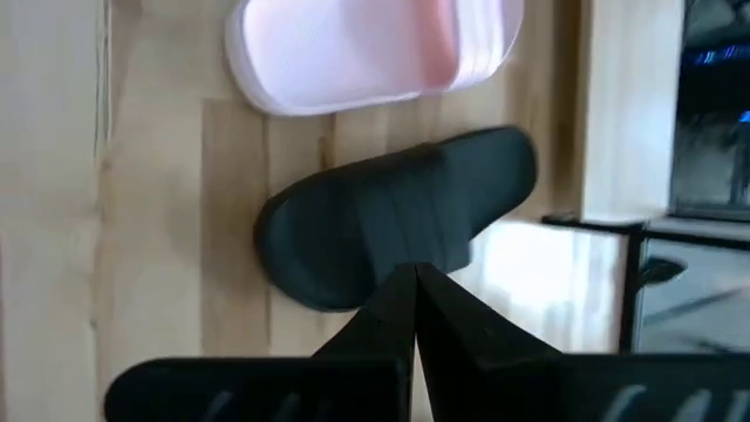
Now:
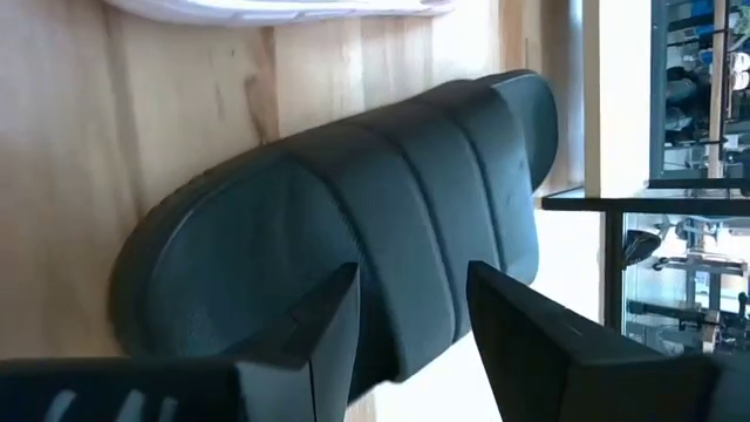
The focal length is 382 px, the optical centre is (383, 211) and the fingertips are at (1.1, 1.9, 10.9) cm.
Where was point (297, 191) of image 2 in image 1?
[336, 194]
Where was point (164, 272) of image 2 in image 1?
[275, 225]
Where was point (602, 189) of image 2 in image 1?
[585, 213]
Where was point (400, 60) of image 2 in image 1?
[414, 122]
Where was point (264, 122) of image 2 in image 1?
[327, 158]
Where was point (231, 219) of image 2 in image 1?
[304, 205]
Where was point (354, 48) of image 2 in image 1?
[383, 118]
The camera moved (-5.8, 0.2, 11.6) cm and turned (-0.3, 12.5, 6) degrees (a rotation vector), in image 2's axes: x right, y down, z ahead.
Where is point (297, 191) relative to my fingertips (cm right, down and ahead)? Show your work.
Same point in image 1: (336, 194)
Lens distortion: small
Corrected for the turn = (336, 194) rotated by (0.3, -12.5, -6) degrees = (246, 201)
Disparity in x = 246 - 297 = -51 px
Pixels from centre = 246 - 383 = -137 px
Depth = (focal length · move right - pixels from centre · move ahead) / disparity = (382 · (-5.8) - (-137) · 11.6) / (-51) = (-2215.6 - (-1589.2)) / (-51) = -626.4 / (-51) = 12.3 cm
Right of the camera = (x - centre x) · depth / focal length = (297 - 383) · 12.3 / 382 = -2.8 cm
Down from the camera = (y - centre y) · depth / focal length = (191 - 211) · 12.3 / 382 = -0.6 cm
Offset = (right, down, depth) - fingertips = (-2.8, -0.6, 12.3) - (1.1, 1.9, 10.9) = (-3.9, -2.5, 1.4) cm
Would closing now pinch that exact spot? no
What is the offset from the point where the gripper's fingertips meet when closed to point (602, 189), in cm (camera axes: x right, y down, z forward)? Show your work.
Same point in image 1: (585, 213)
Lens distortion: small
Corrected for the turn = (585, 213) rotated by (0.3, -12.5, -6) degrees = (487, 196)
Disparity in x = 487 - 602 = -115 px
Pixels from centre = 487 - 383 = 104 px
Depth = (focal length · move right - pixels from centre · move ahead) / disparity = (382 · (-5.8) - 104 · 11.6) / (-115) = (-2215.6 - 1206.4) / (-115) = -3422 / (-115) = 29.8 cm
Right of the camera ≈ 17.3 cm
Down from the camera ≈ -1.8 cm
Offset = (right, down, depth) - fingertips = (17.3, -1.8, 29.8) - (1.1, 1.9, 10.9) = (16.2, -3.7, 18.9) cm
Would closing now pinch that exact spot? no
